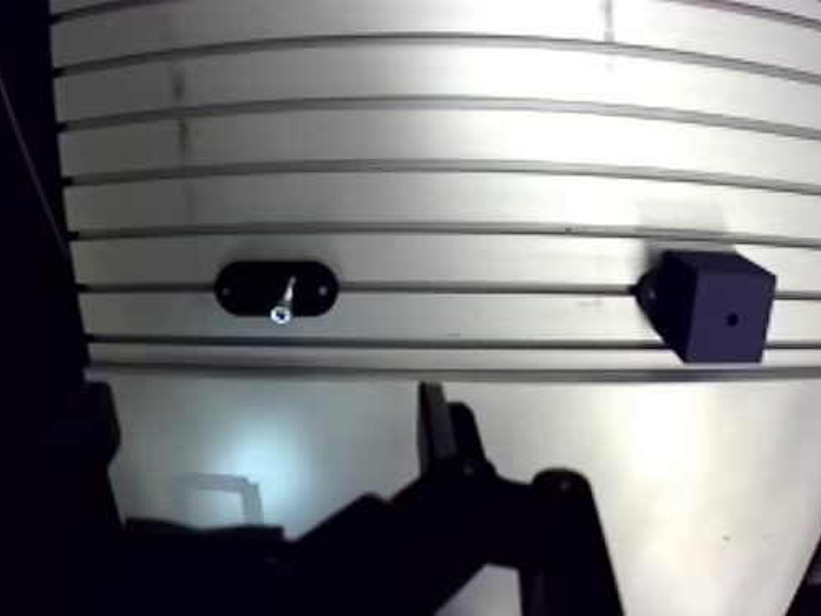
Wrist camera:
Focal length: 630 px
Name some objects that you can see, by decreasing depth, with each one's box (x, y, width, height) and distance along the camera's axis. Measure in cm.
black oval plate: [215, 262, 124, 56], 51.0 cm
small metal peg: [270, 277, 27, 49], 47.4 cm
dark blue box: [637, 251, 140, 113], 43.0 cm

